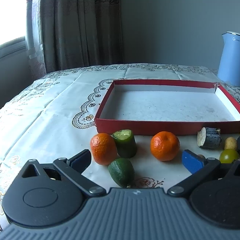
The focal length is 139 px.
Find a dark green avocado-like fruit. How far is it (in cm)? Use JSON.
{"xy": [121, 172], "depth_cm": 14.8}
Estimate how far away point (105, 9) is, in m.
0.921
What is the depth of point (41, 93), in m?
0.420
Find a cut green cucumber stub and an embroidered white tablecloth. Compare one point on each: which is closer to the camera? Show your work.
Cut green cucumber stub: at (125, 146), depth ≈ 19.4 cm
Embroidered white tablecloth: at (48, 111), depth ≈ 31.4 cm
Compare the depths: 19.4 < 31.4
Closer: cut green cucumber stub
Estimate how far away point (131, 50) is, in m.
1.253
